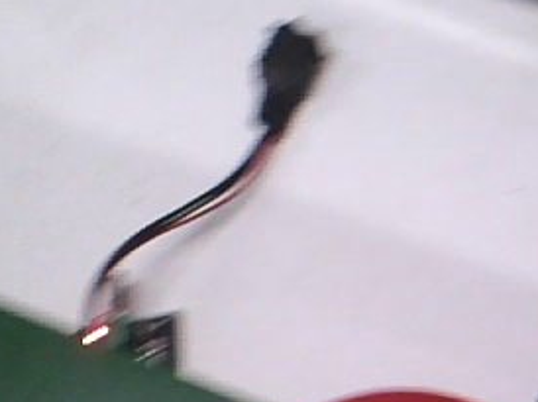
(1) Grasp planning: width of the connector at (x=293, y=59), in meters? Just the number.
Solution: 0.020
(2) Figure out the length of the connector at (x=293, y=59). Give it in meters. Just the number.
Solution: 0.035
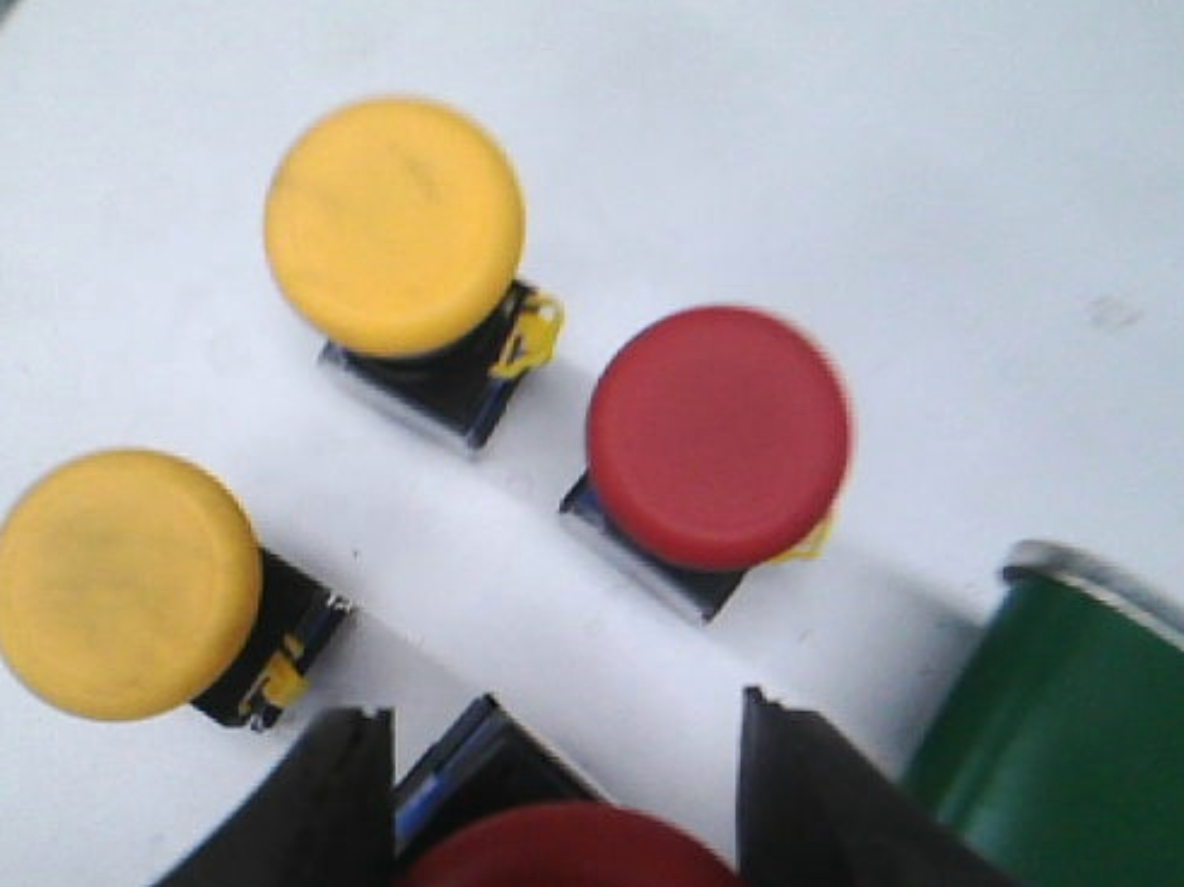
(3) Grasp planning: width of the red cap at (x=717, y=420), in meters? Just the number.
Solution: 0.038
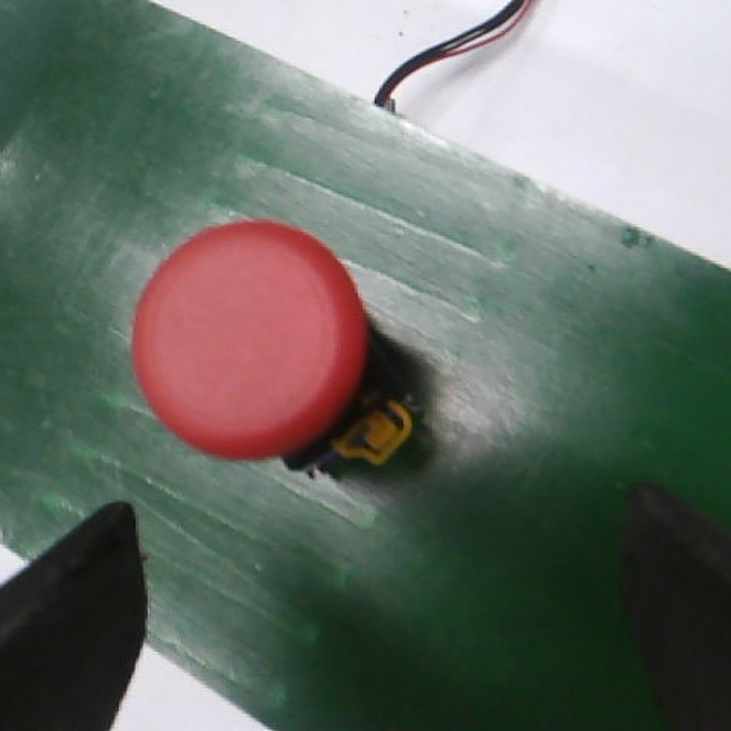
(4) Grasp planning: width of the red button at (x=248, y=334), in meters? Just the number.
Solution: 0.038
